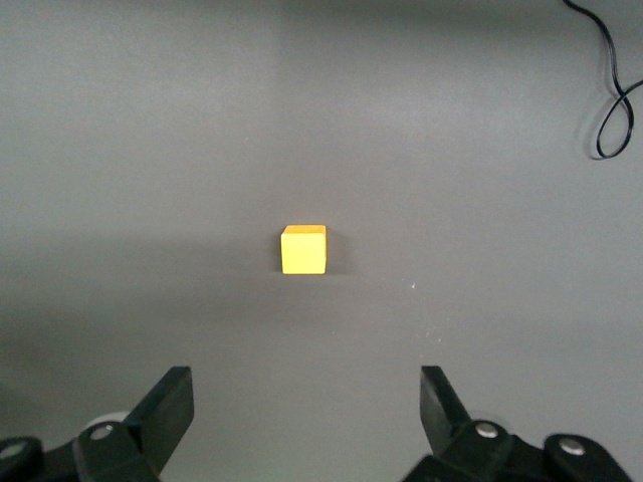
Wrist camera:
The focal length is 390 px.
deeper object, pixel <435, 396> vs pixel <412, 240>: pixel <412, 240>
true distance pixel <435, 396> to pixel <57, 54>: 56.3 cm
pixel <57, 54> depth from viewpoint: 46.3 cm
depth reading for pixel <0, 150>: 49.2 cm
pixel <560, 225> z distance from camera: 49.0 cm
